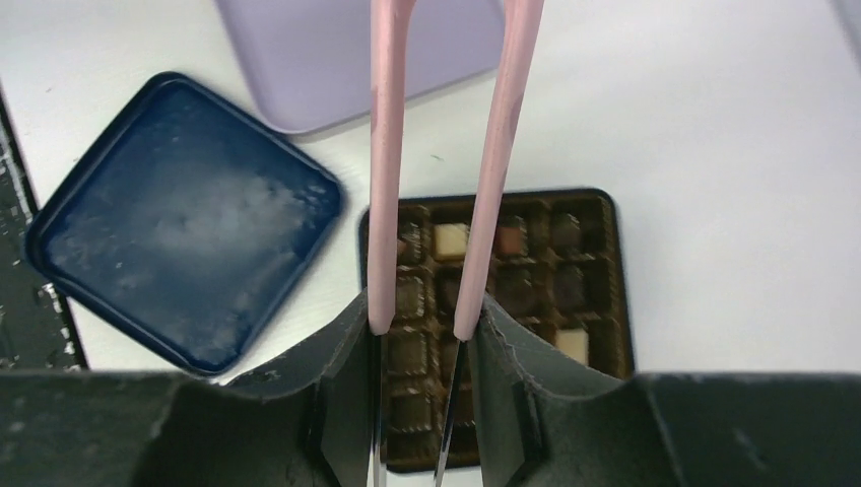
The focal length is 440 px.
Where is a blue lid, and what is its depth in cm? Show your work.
Position in the image: (184, 223)
Edge pixels: (113, 324), (257, 122)
Span in pixels = √((257 - 113)² + (324 - 122)²) = 248 px
True span ≈ 19.1 cm
Depth = focal length · true span / span in pixels = 440 · 19.1 / 248 = 33.9 cm
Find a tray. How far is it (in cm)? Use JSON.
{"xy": [554, 279], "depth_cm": 32.0}
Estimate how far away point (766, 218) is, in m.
0.376
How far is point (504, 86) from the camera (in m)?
0.091
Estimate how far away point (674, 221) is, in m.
0.370
